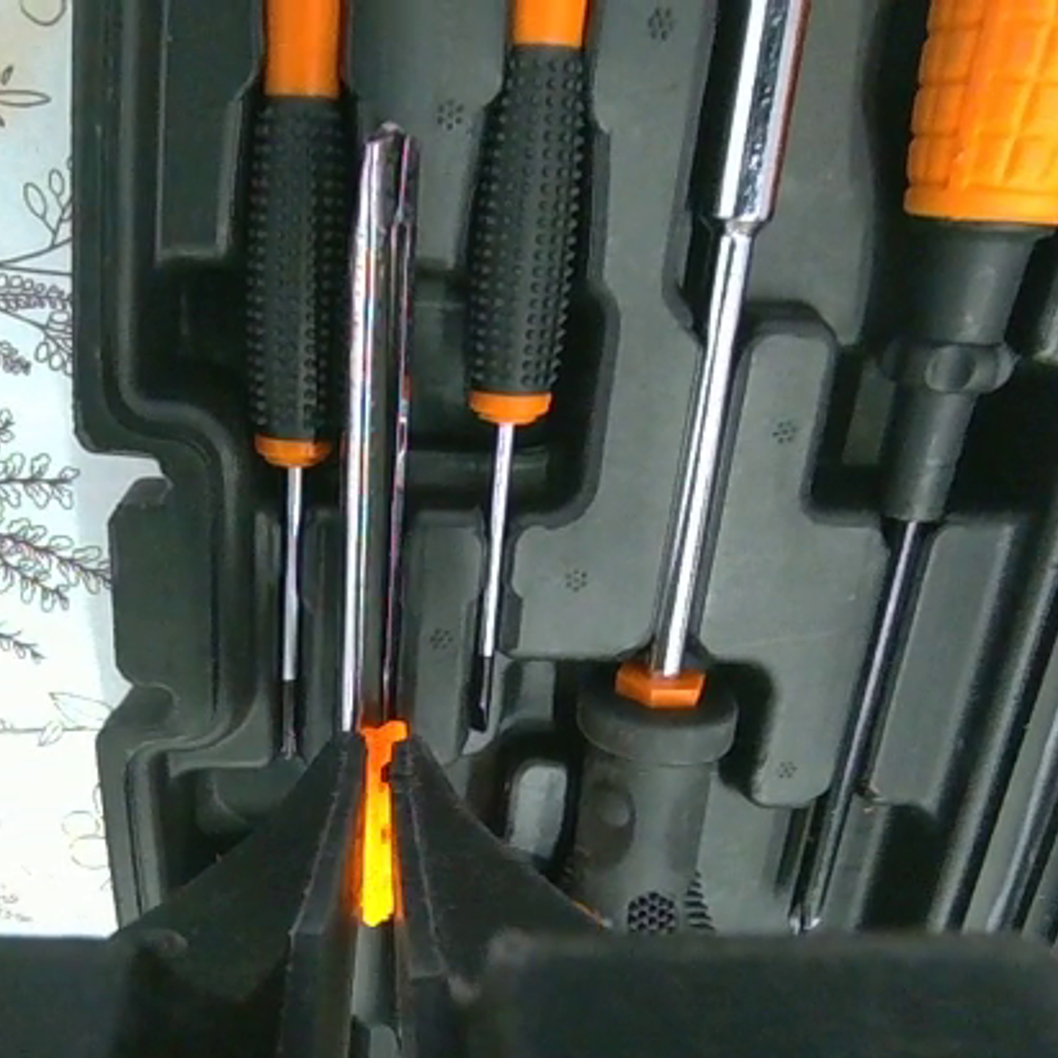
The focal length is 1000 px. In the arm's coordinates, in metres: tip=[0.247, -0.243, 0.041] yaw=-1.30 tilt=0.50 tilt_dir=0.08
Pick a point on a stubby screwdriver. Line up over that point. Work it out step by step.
Stubby screwdriver: pixel (302, 142)
Where the gripper would land: (368, 750)
Error right in the image ≈ -0.007 m
Error up in the image ≈ 0.083 m
Image right, in the arm's axes = (cos(yaw), sin(yaw)) = (cos(-1.30), sin(-1.30)) = (0.267, -0.964)
Image up, in the arm's axes = (-sin(yaw), cos(yaw)) = (0.964, 0.267)
Move = error right · image right + error up · image up = -0.007 · (0.267, -0.964) + 0.083 · (0.964, 0.267) = (0.078, 0.029) m
Goal = tip + move = (0.247, -0.243) + (0.078, 0.029) = (0.325, -0.214) m
Distance to move = √(0.078² + 0.029²) = 0.083 m
Already lined up (within 0.02 m)? 0.083 ≥ 0.02, so no
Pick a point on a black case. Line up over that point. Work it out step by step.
Black case: pixel (1046, 752)
Where the gripper would land: (368, 750)
Error right in the image ≈ 0.110 m
Error up in the image ≈ -0.006 m
Image right, in the arm's axes = (cos(yaw), sin(yaw)) = (cos(-1.30), sin(-1.30)) = (0.267, -0.964)
Image up, in the arm's axes = (-sin(yaw), cos(yaw)) = (0.964, 0.267)
Move = error right · image right + error up · image up = 0.110 · (0.267, -0.964) + (-0.006) · (0.964, 0.267) = (0.024, -0.108) m
Goal = tip + move = (0.247, -0.243) + (0.024, -0.108) = (0.271, -0.351) m
Distance to move = √(0.024² + (-0.108)²) = 0.111 m
Already lined up (within 0.02 m)? 0.111 ≥ 0.02, so no
